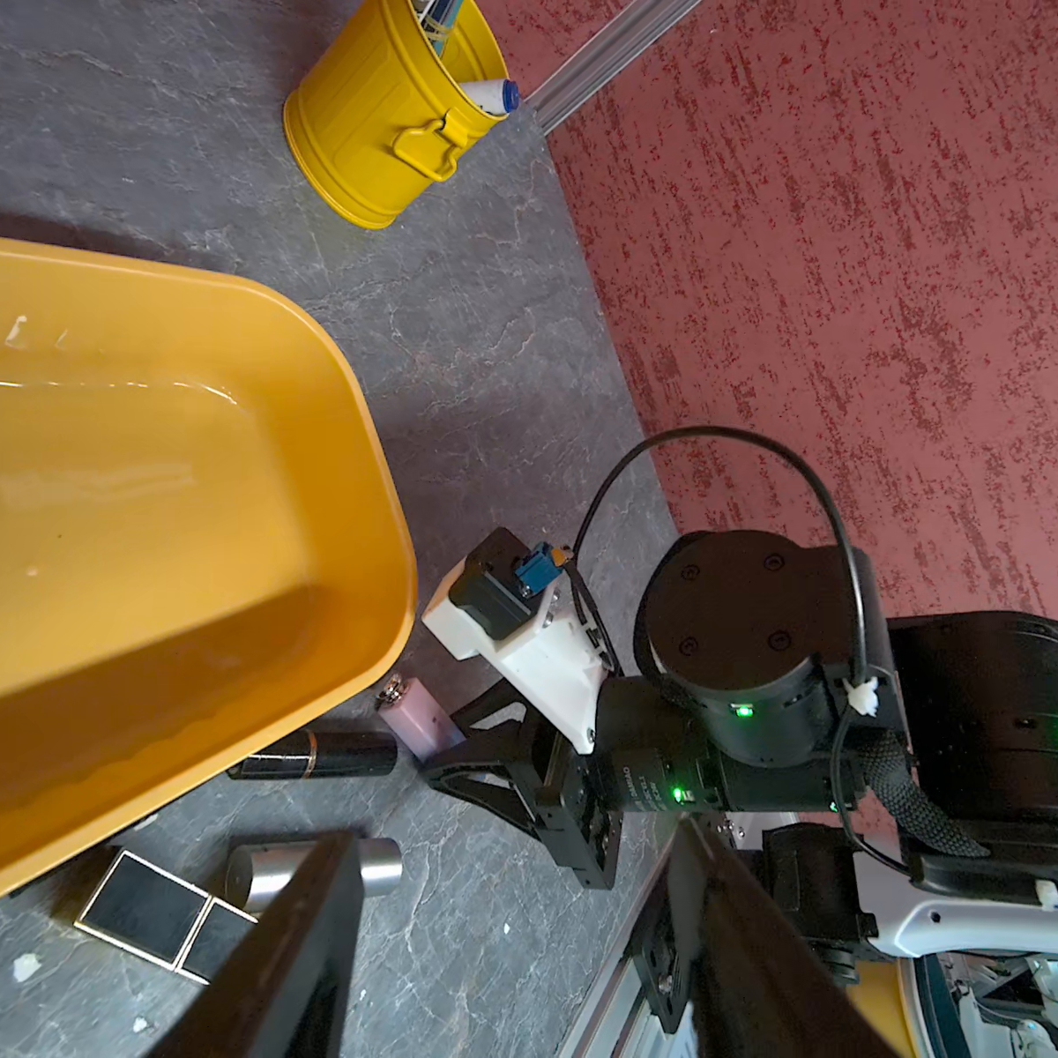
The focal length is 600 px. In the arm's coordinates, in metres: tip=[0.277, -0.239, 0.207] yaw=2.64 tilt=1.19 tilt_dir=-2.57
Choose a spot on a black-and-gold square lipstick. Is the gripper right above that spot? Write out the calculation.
Black-and-gold square lipstick: at (154, 906)
Spot straight below the gripper: (83, 863)
Error right in the picture ≈ 0.018 m
Error up in the picture ≈ -0.012 m
Picture right, in the arm's axes = (cos(yaw), sin(yaw)) = (cos(2.64), sin(2.64)) = (-0.877, 0.481)
Picture up, in the arm's axes = (-sin(yaw), cos(yaw)) = (-0.481, -0.877)
Move = error right × picture right + error up × picture up = 0.018 × (-0.877, 0.481) + (-0.012) × (-0.481, -0.877) = (-0.010, 0.019) m
New position = tip + move = (0.277, -0.239) + (-0.010, 0.019) = (0.267, -0.220) m
Length of the move = √((-0.010)² + 0.019²) = 0.021 m
Lined up (within 0.02 m)? 0.021 ≥ 0.02, so no
